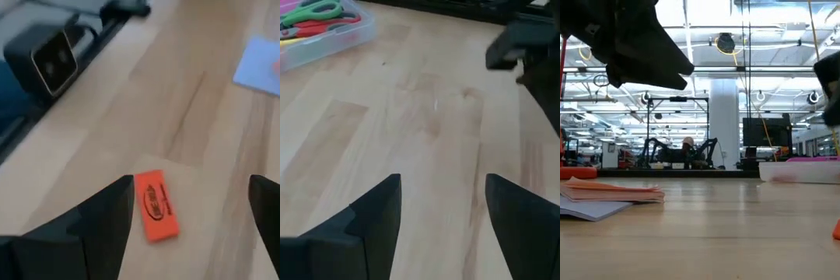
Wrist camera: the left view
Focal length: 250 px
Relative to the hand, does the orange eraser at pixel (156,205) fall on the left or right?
left
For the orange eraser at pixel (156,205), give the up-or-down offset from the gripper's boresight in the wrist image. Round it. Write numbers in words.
down by four centimetres
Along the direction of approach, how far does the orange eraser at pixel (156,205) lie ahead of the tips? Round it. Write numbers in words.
four centimetres
